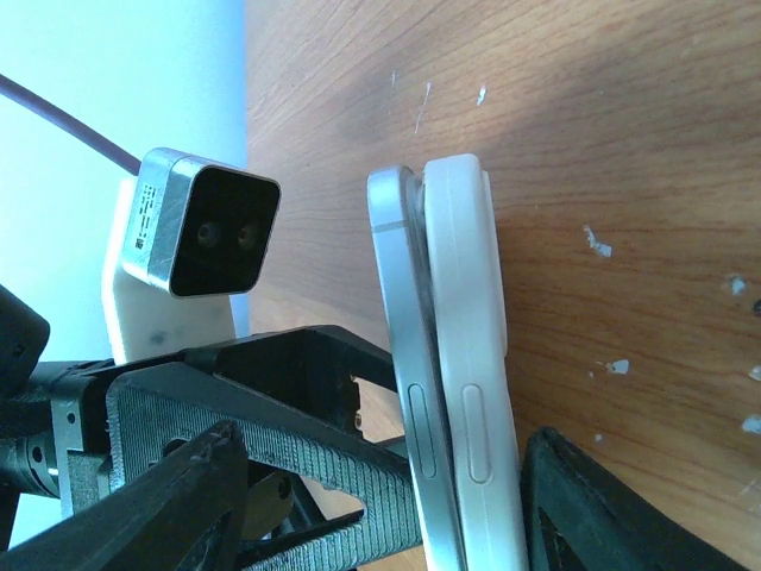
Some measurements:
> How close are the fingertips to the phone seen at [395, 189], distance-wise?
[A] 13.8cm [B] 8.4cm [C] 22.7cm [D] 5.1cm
D
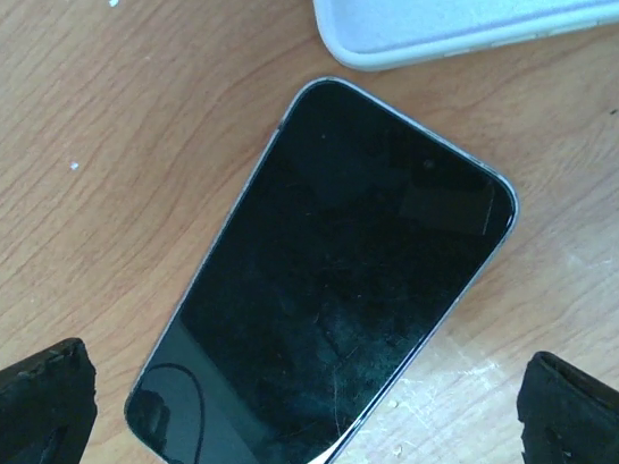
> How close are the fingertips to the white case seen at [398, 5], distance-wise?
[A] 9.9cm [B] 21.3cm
A
